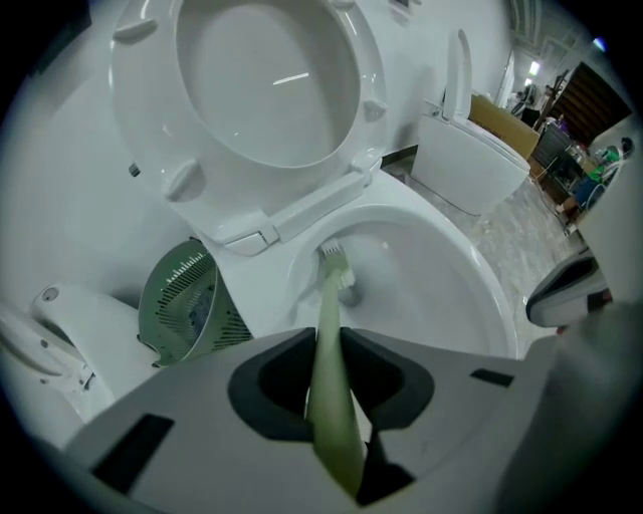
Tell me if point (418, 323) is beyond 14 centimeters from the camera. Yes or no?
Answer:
Yes.
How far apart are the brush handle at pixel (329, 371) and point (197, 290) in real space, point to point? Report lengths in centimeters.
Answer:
68.4 centimeters or so.
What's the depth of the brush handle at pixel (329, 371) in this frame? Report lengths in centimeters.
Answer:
I'd say 7.6 centimeters.
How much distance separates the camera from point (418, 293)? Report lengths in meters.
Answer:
0.313 meters or so.
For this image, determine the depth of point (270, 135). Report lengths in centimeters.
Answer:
Approximately 16.9 centimeters.
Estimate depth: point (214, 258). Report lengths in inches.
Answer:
9.0 inches, roughly.
